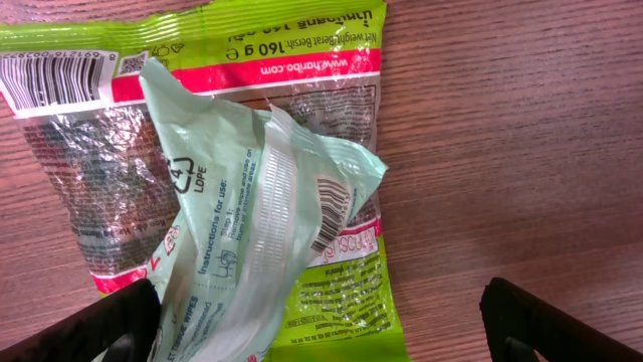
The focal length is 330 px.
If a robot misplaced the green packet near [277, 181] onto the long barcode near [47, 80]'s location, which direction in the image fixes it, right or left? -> right
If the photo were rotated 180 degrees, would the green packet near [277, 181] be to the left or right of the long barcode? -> left
